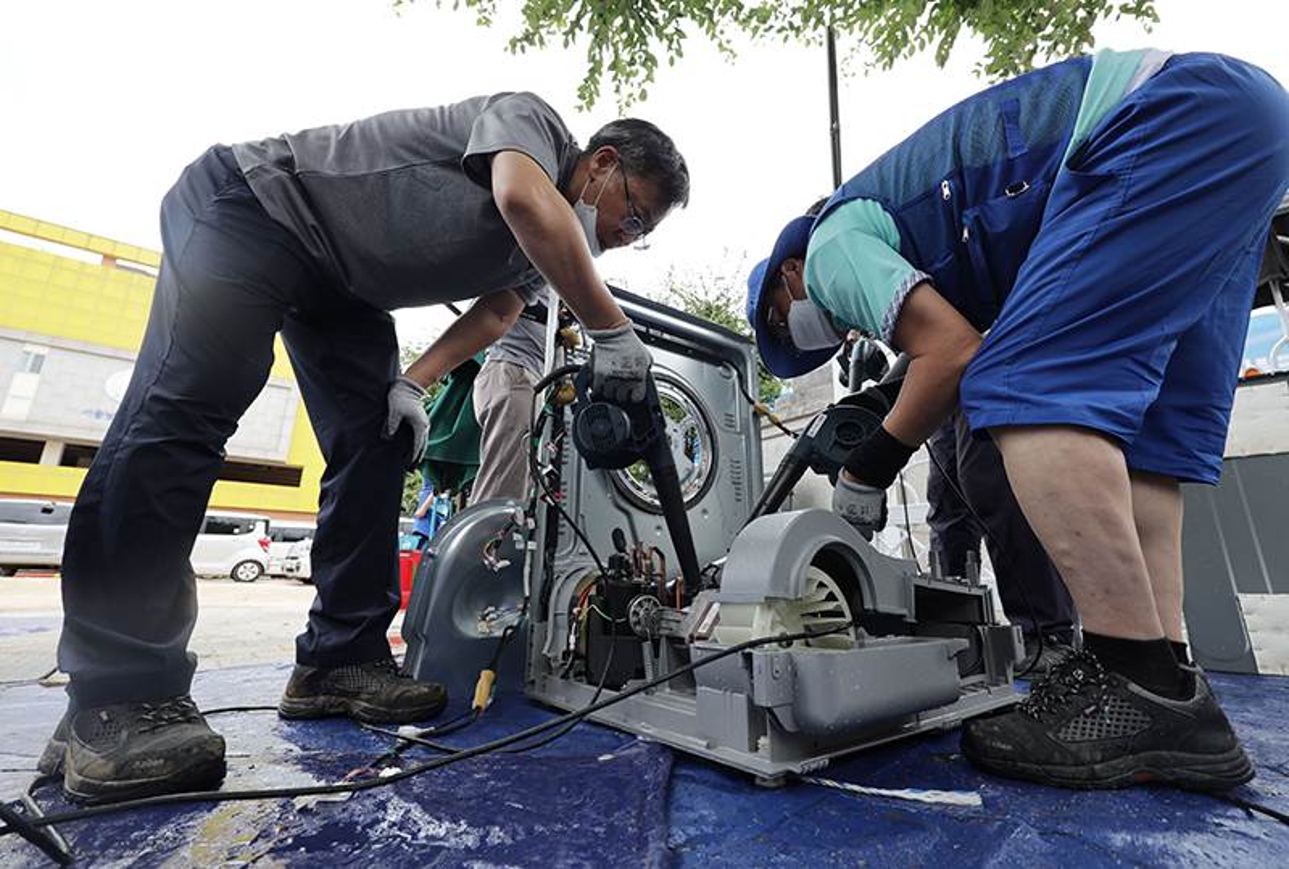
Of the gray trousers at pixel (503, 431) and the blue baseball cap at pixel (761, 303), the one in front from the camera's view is the blue baseball cap.
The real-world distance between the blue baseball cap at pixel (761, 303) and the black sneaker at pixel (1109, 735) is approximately 0.825m.
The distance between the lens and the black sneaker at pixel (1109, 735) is 0.775m.
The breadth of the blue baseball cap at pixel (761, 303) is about 0.186m.
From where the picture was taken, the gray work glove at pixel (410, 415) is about 1.176m away.
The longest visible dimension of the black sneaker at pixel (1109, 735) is 0.305m.
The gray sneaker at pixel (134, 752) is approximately 0.103m in width.
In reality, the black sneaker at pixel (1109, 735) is 0.125m wide.
